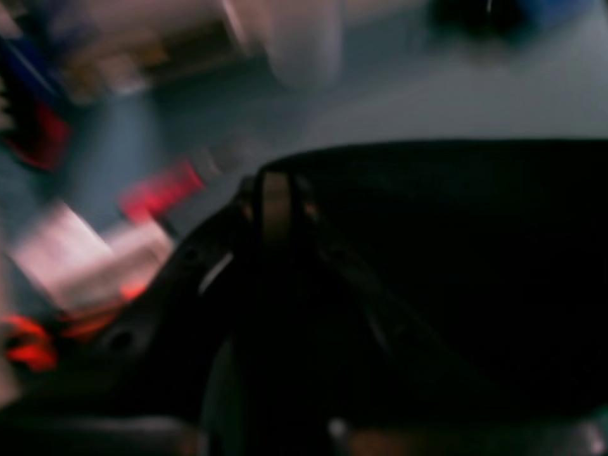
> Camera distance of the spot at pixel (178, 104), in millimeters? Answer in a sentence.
The spot at pixel (178, 104) has a depth from the camera of 356 millimeters.
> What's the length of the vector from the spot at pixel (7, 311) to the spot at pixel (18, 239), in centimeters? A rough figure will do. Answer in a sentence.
In the real scene, the spot at pixel (7, 311) and the spot at pixel (18, 239) are separated by 7 centimeters, point to point.
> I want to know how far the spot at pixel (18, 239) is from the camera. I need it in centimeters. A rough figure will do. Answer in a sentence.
Seen from the camera, the spot at pixel (18, 239) lies at a depth of 31 centimeters.
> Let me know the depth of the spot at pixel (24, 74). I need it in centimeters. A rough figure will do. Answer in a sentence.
The spot at pixel (24, 74) sits 28 centimeters from the camera.
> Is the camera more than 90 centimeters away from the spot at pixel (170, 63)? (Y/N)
N
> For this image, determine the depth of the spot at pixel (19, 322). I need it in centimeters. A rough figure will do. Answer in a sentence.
The spot at pixel (19, 322) appears at a camera distance of 28 centimeters.
